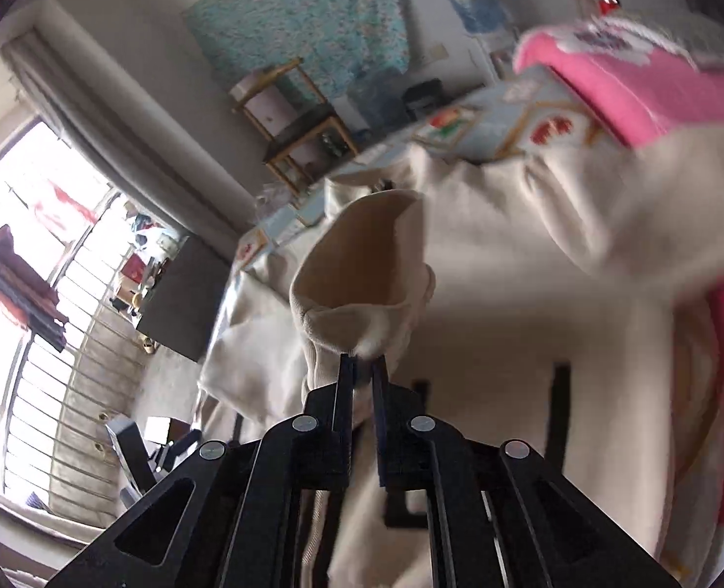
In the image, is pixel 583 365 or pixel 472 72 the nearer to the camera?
pixel 583 365

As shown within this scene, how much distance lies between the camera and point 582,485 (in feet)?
0.37

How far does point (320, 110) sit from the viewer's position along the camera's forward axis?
114.6 centimetres

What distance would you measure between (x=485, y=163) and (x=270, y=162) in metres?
1.08

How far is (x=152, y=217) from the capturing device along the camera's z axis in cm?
122.2

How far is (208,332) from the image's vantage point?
1.44 meters

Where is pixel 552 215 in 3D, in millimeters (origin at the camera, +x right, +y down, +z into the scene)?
(162, -67, 215)

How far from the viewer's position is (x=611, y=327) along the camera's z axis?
15.5 cm

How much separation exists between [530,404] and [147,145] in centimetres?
180.8

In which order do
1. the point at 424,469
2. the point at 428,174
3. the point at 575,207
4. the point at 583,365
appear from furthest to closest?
1. the point at 428,174
2. the point at 575,207
3. the point at 583,365
4. the point at 424,469

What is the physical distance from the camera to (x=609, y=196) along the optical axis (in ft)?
0.59

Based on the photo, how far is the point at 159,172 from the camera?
119.5cm

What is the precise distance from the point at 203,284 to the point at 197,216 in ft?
1.18

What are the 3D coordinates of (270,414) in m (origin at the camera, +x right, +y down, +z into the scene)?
(-0.095, 0.127, 0.289)

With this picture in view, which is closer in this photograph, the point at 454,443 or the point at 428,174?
the point at 454,443

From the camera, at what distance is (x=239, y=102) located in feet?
4.05

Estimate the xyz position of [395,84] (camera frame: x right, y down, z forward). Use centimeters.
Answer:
(19.1, -119.6, 141.5)

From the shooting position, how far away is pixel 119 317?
1.81 metres

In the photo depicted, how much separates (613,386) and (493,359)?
9.2cm

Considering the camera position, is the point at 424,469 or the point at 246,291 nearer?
the point at 424,469

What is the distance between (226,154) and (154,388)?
1586 mm

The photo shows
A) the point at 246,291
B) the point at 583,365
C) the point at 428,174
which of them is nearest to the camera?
the point at 583,365

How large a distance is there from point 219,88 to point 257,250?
1542 millimetres
